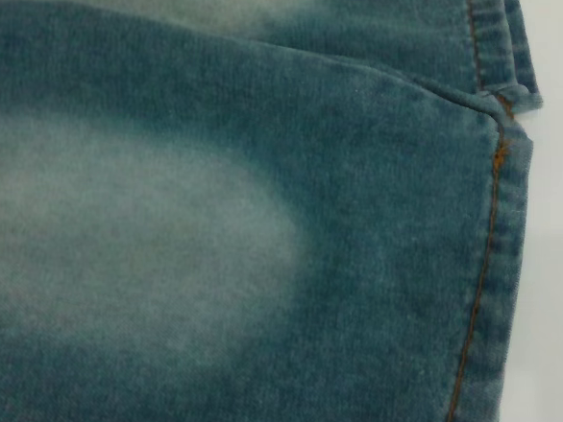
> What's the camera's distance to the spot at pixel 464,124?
Estimated at 9.3 inches.
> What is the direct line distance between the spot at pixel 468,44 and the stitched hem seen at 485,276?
4.3 inches
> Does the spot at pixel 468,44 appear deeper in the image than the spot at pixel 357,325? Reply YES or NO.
YES
